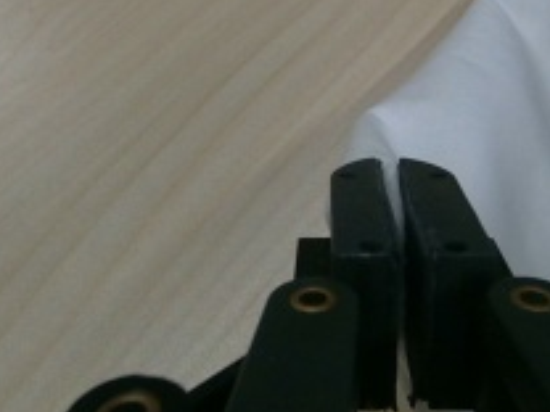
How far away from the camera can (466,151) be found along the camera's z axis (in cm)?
16.7

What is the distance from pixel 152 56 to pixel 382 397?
6.40 inches

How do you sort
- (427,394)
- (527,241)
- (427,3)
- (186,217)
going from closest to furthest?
(427,394) < (527,241) < (186,217) < (427,3)

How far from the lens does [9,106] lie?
0.209 metres

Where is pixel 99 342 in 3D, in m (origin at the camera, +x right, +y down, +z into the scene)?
(-0.049, 0.038, 0.171)

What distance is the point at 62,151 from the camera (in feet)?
0.650

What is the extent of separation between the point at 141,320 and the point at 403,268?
10.3 centimetres

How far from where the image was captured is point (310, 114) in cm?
19.1

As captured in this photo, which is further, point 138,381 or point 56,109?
point 56,109

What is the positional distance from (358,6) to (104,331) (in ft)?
0.459

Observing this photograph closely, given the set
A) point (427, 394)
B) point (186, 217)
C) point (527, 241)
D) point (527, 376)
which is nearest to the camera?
point (527, 376)

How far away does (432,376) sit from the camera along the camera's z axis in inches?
3.08

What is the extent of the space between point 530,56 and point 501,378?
0.477ft

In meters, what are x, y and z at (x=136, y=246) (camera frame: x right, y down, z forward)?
(-0.042, 0.012, 0.181)

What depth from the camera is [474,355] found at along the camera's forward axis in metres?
0.076

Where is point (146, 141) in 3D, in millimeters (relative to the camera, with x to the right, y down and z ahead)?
(-42, -22, 195)

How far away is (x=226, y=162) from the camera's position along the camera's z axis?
189mm

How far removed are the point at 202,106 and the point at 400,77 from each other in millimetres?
69

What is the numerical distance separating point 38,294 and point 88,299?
0.015 m

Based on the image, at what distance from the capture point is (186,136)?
0.194 meters

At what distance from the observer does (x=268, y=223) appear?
0.178m

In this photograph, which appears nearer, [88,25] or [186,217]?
[186,217]

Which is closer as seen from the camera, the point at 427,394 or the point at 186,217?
the point at 427,394
